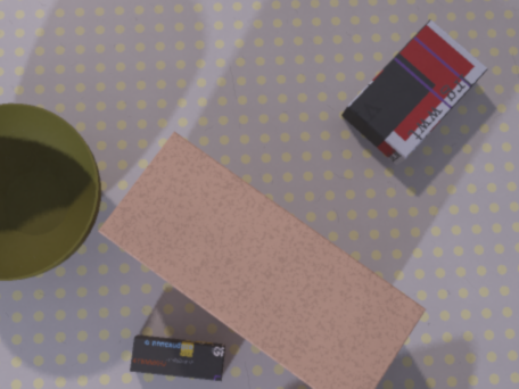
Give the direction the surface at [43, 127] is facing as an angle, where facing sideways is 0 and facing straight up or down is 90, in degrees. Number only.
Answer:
25
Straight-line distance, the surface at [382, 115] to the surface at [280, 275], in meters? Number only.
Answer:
0.132
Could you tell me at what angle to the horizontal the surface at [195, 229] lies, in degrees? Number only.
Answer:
0
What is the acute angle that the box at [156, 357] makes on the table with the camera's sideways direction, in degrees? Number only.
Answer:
6
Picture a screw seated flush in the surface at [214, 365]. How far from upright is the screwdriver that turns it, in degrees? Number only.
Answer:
0
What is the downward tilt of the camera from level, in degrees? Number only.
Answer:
81
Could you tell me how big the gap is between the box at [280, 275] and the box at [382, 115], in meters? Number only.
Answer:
0.075
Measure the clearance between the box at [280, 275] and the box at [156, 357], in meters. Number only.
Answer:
0.013
